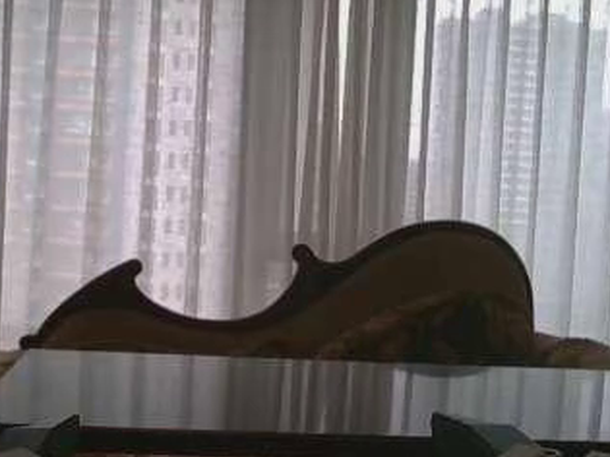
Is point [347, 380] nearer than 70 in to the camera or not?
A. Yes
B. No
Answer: A
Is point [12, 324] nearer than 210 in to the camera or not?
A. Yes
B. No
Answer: A
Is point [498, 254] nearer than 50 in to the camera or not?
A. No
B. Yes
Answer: A
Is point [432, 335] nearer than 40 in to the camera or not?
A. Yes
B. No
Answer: B
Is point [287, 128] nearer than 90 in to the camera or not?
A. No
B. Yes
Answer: A
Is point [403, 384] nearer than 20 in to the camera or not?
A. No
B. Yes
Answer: A
